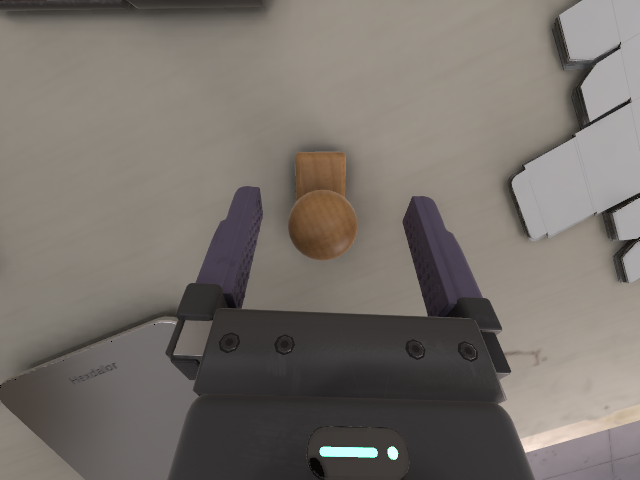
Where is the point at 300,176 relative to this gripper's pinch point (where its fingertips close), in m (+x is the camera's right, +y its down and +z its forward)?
(-0.019, -0.021, 0.030)

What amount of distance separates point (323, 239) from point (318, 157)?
0.220ft

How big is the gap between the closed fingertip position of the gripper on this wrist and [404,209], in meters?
0.075

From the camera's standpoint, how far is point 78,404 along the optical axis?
0.212 m

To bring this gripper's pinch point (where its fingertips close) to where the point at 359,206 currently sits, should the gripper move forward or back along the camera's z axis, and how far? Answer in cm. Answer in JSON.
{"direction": "forward", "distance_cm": 5.4}

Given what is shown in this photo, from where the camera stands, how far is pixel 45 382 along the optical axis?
204 mm

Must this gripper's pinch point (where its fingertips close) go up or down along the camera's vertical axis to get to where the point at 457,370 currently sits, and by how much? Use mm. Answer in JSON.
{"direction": "down", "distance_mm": 47}

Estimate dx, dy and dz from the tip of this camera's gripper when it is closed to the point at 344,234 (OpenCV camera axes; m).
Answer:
(0.003, 0.014, -0.017)

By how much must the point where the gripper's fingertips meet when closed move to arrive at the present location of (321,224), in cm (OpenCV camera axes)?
(-0.7, 1.1, -2.1)

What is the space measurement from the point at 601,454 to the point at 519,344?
78.93 inches

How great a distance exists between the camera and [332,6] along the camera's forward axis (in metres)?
0.147

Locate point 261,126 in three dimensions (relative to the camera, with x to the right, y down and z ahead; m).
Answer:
(-0.036, -0.070, 0.166)

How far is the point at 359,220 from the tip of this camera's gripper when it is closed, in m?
0.061

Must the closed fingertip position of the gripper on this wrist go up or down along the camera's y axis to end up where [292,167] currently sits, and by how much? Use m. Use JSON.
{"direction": "up", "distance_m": 0.030}

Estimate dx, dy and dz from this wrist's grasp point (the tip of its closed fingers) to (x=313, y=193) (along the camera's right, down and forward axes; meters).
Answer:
(-0.010, -0.003, -0.013)

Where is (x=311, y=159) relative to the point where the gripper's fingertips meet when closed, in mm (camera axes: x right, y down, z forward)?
(-12, -30, 27)

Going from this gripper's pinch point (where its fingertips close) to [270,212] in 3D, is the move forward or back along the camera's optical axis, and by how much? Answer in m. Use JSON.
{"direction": "forward", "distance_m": 0.054}

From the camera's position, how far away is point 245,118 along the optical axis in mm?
164

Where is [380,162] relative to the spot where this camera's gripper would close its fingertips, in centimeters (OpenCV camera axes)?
(3.2, -3.3, 4.5)
